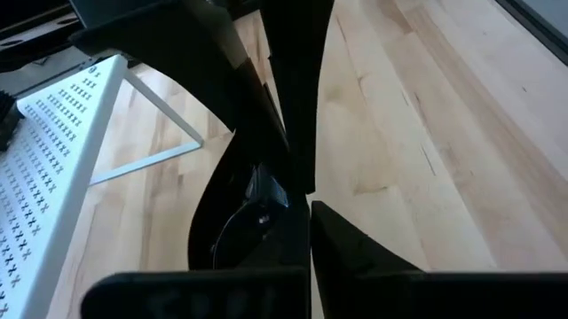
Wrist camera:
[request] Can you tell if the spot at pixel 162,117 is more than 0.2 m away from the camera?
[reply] Yes
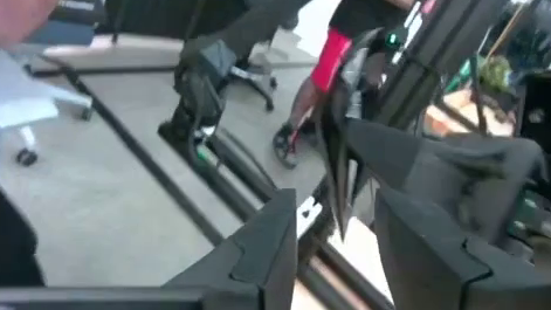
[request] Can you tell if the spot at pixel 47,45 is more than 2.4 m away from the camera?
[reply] No
